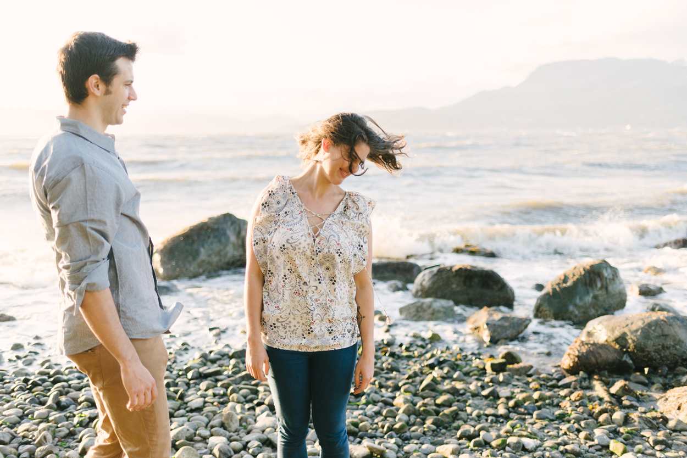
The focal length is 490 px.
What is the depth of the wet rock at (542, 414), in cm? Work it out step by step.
Opposite edges: (532, 415), (555, 416)
Actual span ~ 19.8 cm
Span in the image = sqrt((555 - 532)**2 + (416 - 415)**2) = 23 px
Depth = focal length * actual span / span in the image = 490 * 19.8 / 23 = 421.8 cm
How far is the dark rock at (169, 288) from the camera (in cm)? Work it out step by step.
Opposite edges: (157, 291), (178, 288)
Actual span ~ 33.7 cm
Span in the image = sqrt((178 - 157)**2 + (291 - 288)**2) = 21 px
Depth = focal length * actual span / span in the image = 490 * 33.7 / 21 = 786.3 cm
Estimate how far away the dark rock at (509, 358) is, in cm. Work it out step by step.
Opposite edges: (499, 357), (520, 357)
Actual span ~ 23.8 cm
Span in the image = 520 - 499 = 21 px
Depth = focal length * actual span / span in the image = 490 * 23.8 / 21 = 555.3 cm
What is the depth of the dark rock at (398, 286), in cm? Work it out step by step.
Opposite edges: (386, 286), (406, 284)
Actual span ~ 32.5 cm
Span in the image = sqrt((406 - 386)**2 + (286 - 284)**2) = 20 px
Depth = focal length * actual span / span in the image = 490 * 32.5 / 20 = 796.2 cm
